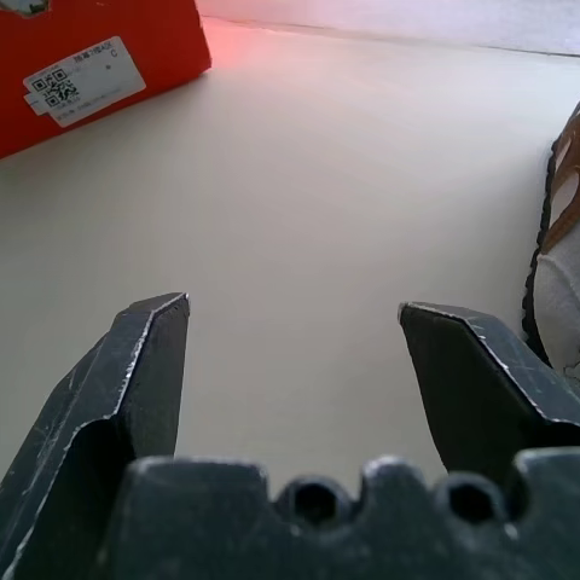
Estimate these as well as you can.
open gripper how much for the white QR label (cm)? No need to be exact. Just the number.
3
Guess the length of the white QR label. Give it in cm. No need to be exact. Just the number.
6
